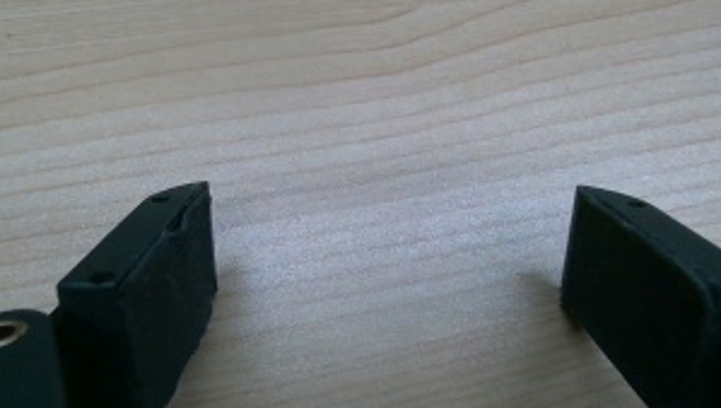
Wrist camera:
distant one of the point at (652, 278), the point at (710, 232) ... point at (710, 232)
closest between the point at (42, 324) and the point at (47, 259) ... point at (42, 324)
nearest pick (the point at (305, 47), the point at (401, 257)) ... point at (401, 257)
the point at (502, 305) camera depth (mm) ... 106
